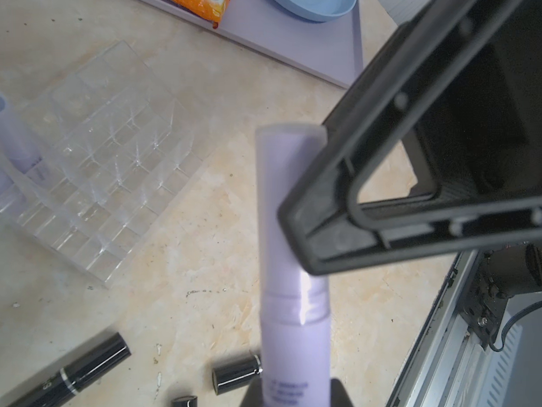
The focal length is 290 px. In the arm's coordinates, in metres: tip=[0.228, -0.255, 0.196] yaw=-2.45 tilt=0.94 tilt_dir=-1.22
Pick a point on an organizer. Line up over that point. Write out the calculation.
Organizer: pixel (125, 146)
Spot straight below the gripper: (195, 364)
Error right in the image: about -0.085 m
Error up in the image: about 0.173 m
Image right, in the arm's axes = (cos(yaw), sin(yaw)) = (cos(-2.45), sin(-2.45)) = (-0.770, -0.638)
Image up, in the arm's axes = (-sin(yaw), cos(yaw)) = (0.638, -0.770)
Move = error right * image right + error up * image up = -0.085 * (-0.770, -0.638) + 0.173 * (0.638, -0.770) = (0.176, -0.079) m
New position = tip + move = (0.228, -0.255) + (0.176, -0.079) = (0.404, -0.334) m
Distance to move = sqrt(0.176^2 + (-0.079)^2) = 0.193 m
Lined up before the move (within 0.02 m)? 0.193 >= 0.02, so no
